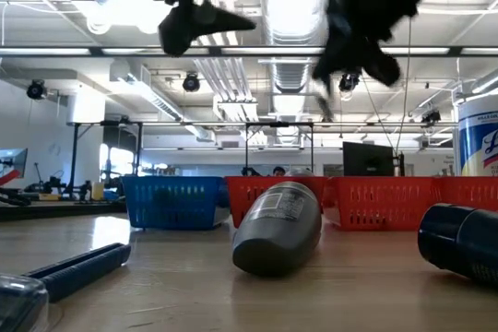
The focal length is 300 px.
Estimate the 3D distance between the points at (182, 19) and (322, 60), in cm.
17.7
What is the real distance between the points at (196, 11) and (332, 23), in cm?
16.9
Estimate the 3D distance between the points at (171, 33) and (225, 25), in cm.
6.7
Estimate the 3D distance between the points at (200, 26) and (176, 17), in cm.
2.9
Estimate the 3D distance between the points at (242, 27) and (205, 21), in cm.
4.6
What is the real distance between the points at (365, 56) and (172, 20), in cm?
24.5
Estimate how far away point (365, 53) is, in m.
0.375
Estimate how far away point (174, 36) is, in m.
0.369
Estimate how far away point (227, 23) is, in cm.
36.9
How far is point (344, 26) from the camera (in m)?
0.358
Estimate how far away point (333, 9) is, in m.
0.423
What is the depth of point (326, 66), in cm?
38.3
